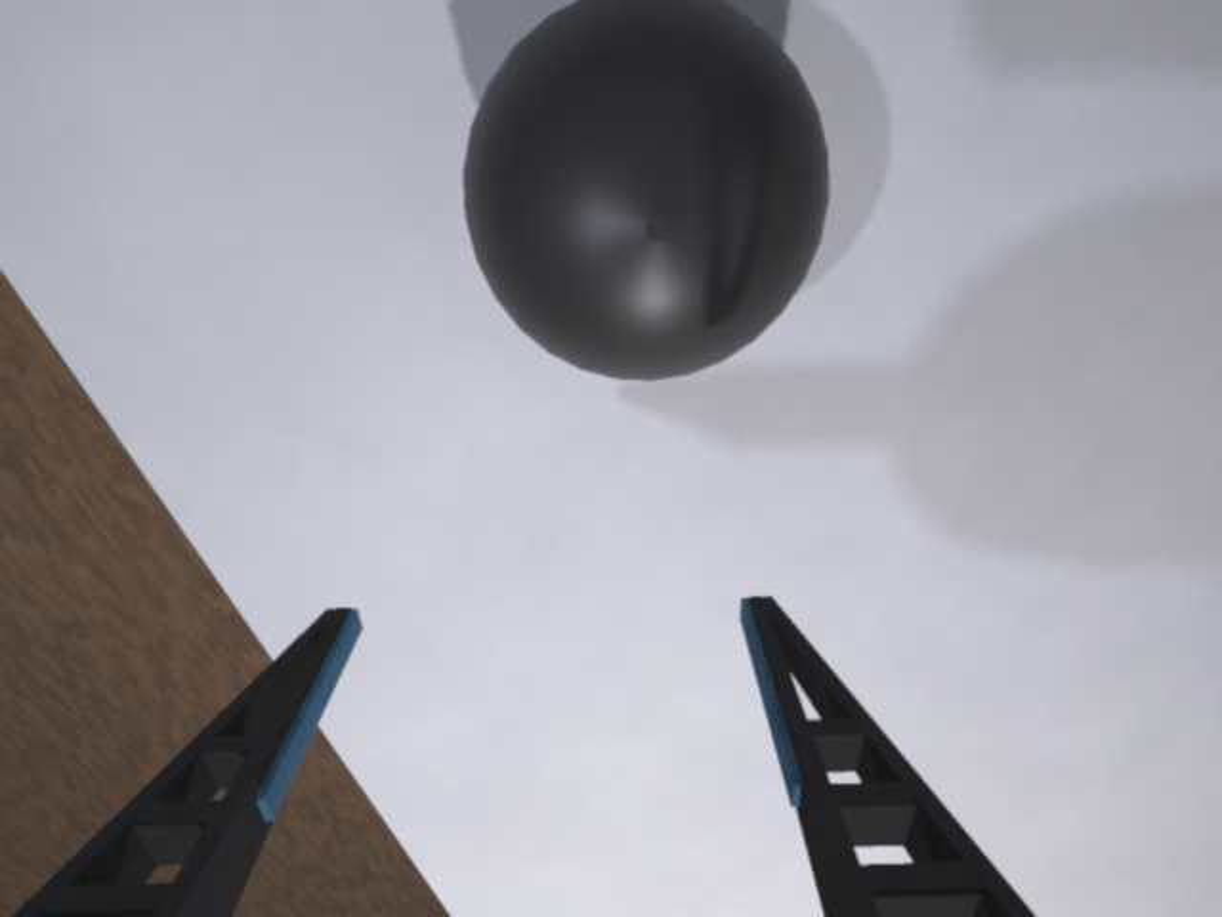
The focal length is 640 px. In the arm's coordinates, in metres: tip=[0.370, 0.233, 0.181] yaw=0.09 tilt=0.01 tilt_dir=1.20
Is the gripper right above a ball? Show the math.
Ball: at (646, 184)
Where the gripper would land: (573, 383)
Error right in the image ≈ 0.016 m
Error up in the image ≈ 0.057 m
Image right, in the arm's axes = (cos(yaw), sin(yaw)) = (cos(0.09), sin(0.09)) = (0.996, 0.090)
Image up, in the arm's axes = (-sin(yaw), cos(yaw)) = (-0.090, 0.996)
Move = error right × image right + error up × image up = 0.016 × (0.996, 0.090) + 0.057 × (-0.090, 0.996) = (0.011, 0.058) m
New position = tip + move = (0.370, 0.233) + (0.011, 0.058) = (0.381, 0.291) m
Distance to move = √(0.011² + 0.058²) = 0.059 m
Lined up (within 0.02 m)? 0.059 ≥ 0.02, so no
